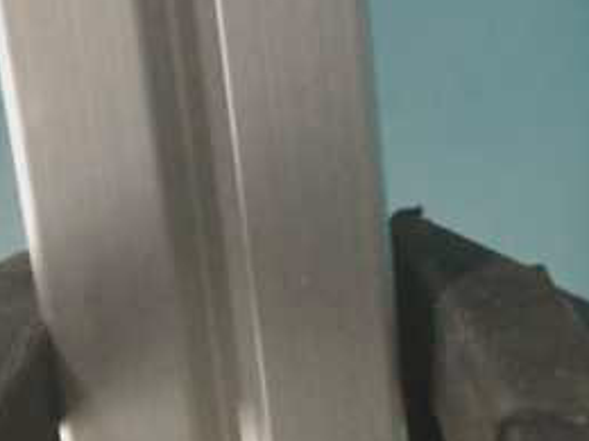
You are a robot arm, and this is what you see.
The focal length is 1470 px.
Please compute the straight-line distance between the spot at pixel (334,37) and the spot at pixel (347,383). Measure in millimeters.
about 29 mm
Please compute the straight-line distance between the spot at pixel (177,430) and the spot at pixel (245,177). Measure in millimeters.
about 23 mm
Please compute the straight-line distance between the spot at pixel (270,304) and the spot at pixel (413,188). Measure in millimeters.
about 411 mm
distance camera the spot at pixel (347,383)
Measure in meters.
about 0.121 m
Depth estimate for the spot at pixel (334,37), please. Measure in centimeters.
about 11.3 cm
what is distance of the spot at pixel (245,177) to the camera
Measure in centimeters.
about 11.7 cm
